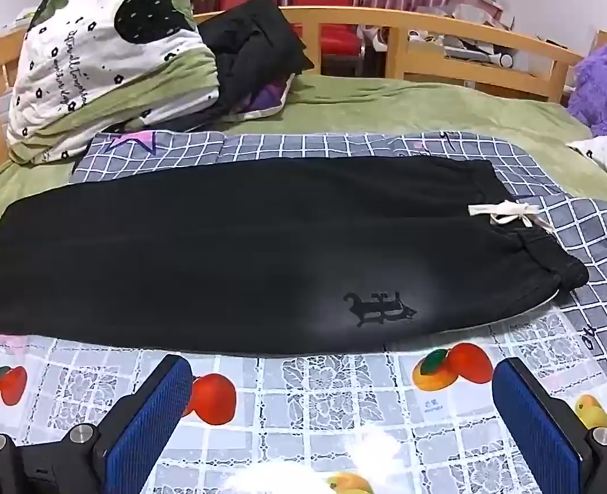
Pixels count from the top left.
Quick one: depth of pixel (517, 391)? 7.8 centimetres
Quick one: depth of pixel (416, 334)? 32.0 centimetres
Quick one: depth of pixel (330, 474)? 23.1 centimetres
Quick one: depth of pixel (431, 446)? 24.1 centimetres
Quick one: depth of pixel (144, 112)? 67.9 centimetres
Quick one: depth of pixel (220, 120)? 75.5 centimetres
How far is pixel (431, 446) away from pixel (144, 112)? 77.8 centimetres
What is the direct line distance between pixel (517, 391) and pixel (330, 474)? 20.9 centimetres
